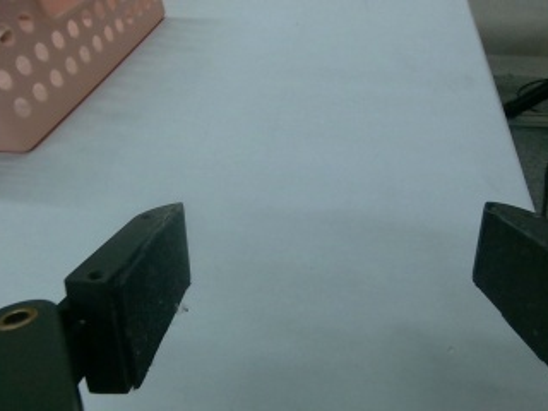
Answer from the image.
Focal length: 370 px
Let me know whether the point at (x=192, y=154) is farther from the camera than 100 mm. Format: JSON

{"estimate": true}

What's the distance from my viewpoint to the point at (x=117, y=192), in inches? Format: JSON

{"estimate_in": 7.2}

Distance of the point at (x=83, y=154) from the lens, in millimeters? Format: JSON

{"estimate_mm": 209}

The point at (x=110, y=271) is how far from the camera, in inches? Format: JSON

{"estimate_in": 2.7}

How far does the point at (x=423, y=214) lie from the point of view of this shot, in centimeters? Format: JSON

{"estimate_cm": 14.8}

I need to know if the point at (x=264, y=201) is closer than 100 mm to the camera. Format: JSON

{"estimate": false}

